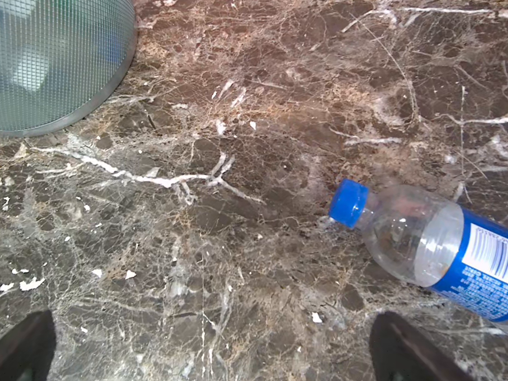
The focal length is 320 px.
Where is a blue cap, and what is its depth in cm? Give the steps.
Position in the image: (348, 203)
Edge pixels: (338, 222), (358, 183)
Size in pixels = sqrt((358 - 338)^2 + (222 - 183)^2) = 44 px
Real size ≈ 3.0 cm
Distance = focal length * real size / size in pixels = 320 * 3.0 / 44 = 21.8 cm
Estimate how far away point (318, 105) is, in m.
0.302
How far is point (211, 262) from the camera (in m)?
0.260
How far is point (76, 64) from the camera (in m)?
0.275
